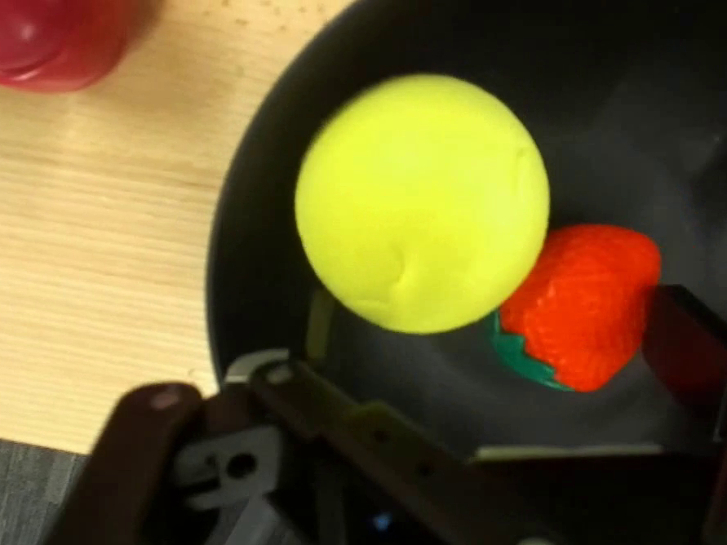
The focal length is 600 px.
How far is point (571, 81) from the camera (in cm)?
16.2
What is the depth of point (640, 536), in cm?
7.9
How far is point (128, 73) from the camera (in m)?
0.187
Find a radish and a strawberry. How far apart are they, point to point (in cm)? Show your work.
Radish: pixel (38, 40), depth: about 14.4 cm
Strawberry: pixel (592, 303), depth: about 15.7 cm
Offset across the image: about 15.1 cm
Depth offset = 15.7 - 14.4 = 1.3 cm
Straight-line distance = sqrt(offset across the image^2 + depth offset^2) = sqrt(15.1^2 + 1.3^2) = 15.2 cm
